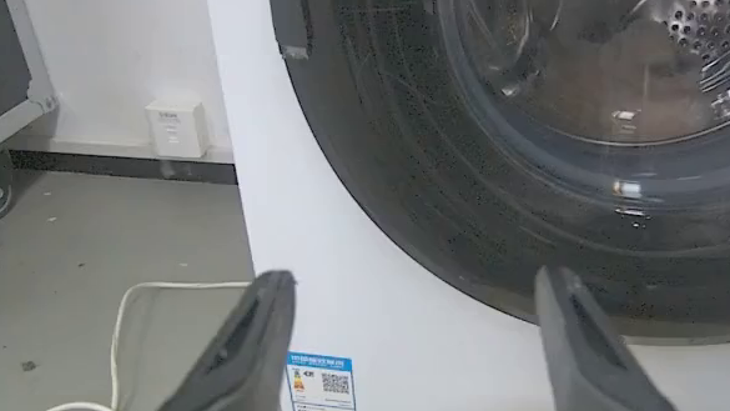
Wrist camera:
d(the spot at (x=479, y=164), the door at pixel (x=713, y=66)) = 0.171 metres
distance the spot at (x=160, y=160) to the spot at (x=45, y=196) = 0.224 metres
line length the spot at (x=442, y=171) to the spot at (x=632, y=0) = 0.167 metres
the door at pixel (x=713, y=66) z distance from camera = 0.398 metres
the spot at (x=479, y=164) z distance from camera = 0.422 metres
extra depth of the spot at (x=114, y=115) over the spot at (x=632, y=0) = 0.794 metres
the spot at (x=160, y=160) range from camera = 1.202 metres
